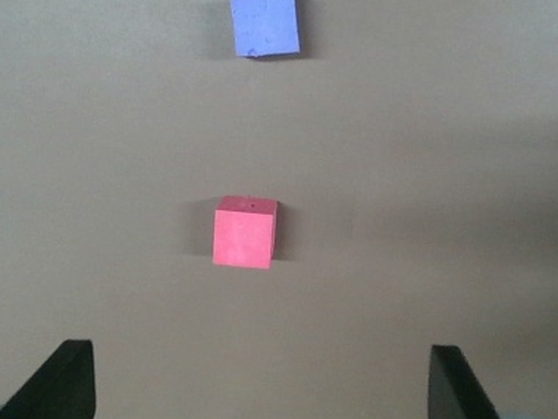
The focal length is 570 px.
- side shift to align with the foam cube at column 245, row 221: left: 44 mm
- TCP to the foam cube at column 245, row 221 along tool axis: 418 mm
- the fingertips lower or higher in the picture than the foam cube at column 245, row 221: lower
